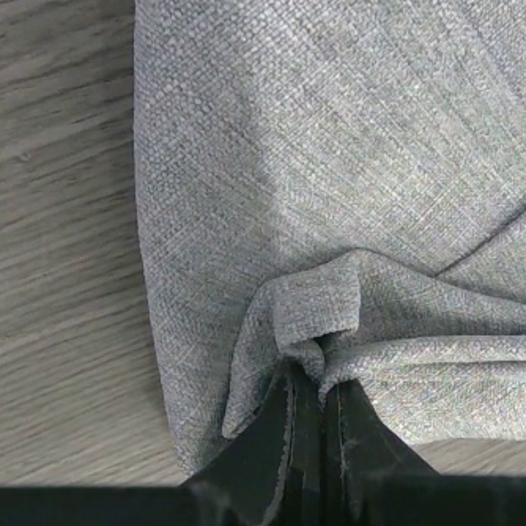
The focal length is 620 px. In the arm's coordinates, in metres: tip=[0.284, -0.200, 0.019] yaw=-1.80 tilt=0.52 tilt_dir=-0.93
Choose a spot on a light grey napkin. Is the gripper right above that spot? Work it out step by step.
Light grey napkin: at (459, 126)
Going straight down, the gripper lands at: (310, 364)
Gap right in the image ≈ 0.033 m
Gap up in the image ≈ 0.057 m
Image right, in the arm's axes = (cos(yaw), sin(yaw)) = (cos(-1.80), sin(-1.80)) = (-0.227, -0.974)
Image up, in the arm's axes = (-sin(yaw), cos(yaw)) = (0.974, -0.227)
Move = gap right * image right + gap up * image up = 0.033 * (-0.227, -0.974) + 0.057 * (0.974, -0.227) = (0.048, -0.045) m
New position = tip + move = (0.284, -0.200) + (0.048, -0.045) = (0.332, -0.245) m
Distance to move = sqrt(0.048^2 + (-0.045)^2) = 0.066 m
Lined up (within 0.02 m)? 0.066 >= 0.02, so no
